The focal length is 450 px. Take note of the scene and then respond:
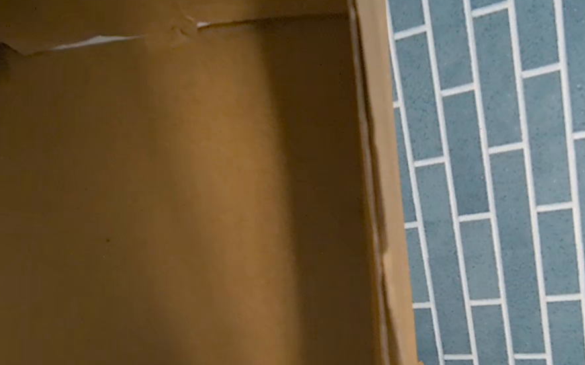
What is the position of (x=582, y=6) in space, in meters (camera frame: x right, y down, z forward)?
(0.265, -0.152, 0.384)

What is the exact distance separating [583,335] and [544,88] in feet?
0.798

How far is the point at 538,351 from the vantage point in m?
0.433

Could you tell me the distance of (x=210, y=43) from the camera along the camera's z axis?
0.137 metres

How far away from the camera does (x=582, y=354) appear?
409 mm

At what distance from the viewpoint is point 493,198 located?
443 mm

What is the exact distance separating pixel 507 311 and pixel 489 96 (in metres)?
0.217

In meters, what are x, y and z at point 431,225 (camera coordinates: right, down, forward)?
(0.158, 0.046, 0.483)

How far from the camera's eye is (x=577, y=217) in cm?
40.0

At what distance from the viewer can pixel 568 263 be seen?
0.409m

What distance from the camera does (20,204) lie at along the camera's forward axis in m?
0.142

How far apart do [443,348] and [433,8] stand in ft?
1.154

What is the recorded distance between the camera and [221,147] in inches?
5.24

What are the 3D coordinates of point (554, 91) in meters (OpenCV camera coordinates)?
(0.253, -0.083, 0.403)

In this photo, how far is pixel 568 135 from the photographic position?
0.399m
